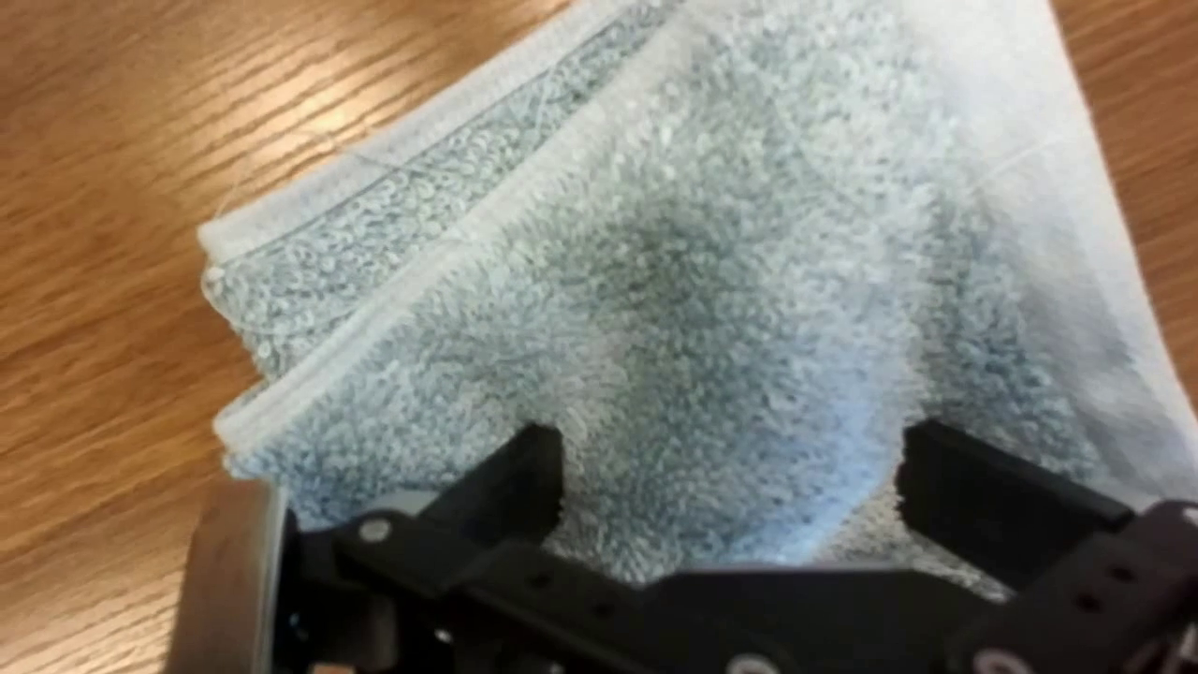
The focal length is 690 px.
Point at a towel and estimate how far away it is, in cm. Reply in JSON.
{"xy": [655, 280], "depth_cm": 14.4}
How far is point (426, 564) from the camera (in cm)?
9.8
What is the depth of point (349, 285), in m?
0.148
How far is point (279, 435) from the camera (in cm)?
15.1
